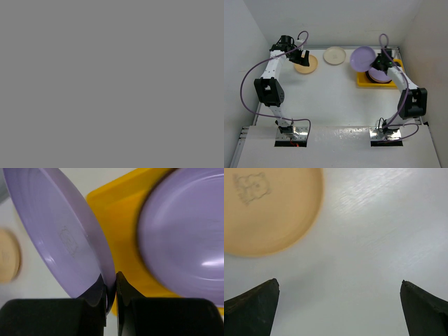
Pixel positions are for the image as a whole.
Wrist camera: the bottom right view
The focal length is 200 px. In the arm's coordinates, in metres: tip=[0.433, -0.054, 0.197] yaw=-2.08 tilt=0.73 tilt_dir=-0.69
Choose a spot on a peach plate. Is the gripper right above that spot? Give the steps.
Peach plate: pixel (245, 193)
Going straight down, the gripper lands at: (327, 254)
Error right in the picture: about -0.114 m
Error up in the picture: about 0.092 m
Picture right, in the arm's axes = (cos(yaw), sin(yaw)) = (cos(-2.08), sin(-2.08)) = (-0.487, -0.873)
Picture up, in the arm's axes = (-sin(yaw), cos(yaw)) = (0.873, -0.487)
Move = error right * picture right + error up * picture up = -0.114 * (-0.487, -0.873) + 0.092 * (0.873, -0.487) = (0.136, 0.055) m
Goal = tip + move = (0.433, -0.054) + (0.136, 0.055) = (0.569, 0.001) m
Length of the move = sqrt(0.136^2 + 0.055^2) = 0.147 m
Lined up (within 0.02 m)? 0.147 >= 0.02, so no
